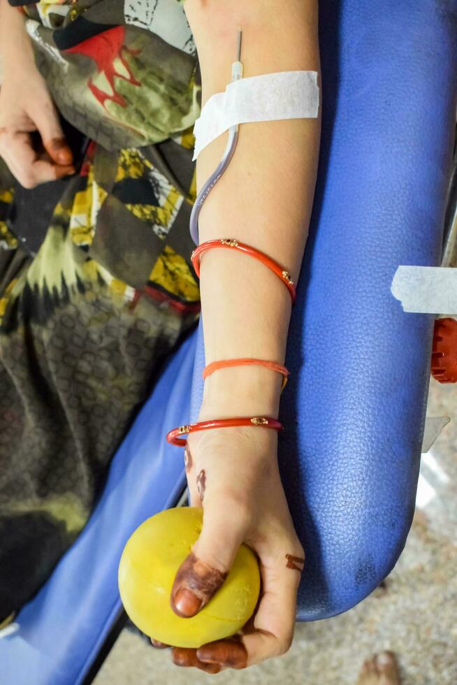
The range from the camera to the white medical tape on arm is twenty inches.
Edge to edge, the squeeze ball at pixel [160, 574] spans three inches.
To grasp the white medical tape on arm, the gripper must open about one inch.
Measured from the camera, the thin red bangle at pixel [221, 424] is nineteen inches away.
